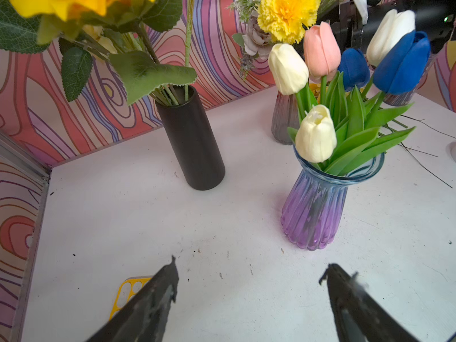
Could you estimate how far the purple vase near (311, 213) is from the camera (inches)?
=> 11.2 inches
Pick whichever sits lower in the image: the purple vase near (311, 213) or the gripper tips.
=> The gripper tips
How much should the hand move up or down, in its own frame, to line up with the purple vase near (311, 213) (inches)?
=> Down: 3.8 inches
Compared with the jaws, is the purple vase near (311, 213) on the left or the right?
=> Right
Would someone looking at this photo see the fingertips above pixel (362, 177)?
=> No
